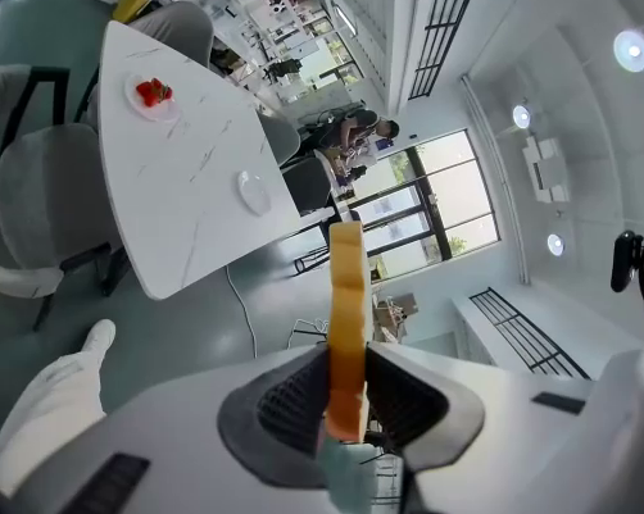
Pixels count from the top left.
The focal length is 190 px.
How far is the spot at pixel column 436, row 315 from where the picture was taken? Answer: ~3.93 metres
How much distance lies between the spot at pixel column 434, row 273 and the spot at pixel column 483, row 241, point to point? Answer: ~1.30 metres
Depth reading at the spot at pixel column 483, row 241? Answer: ~3.31 metres
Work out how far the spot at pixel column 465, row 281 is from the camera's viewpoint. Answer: ~3.56 metres
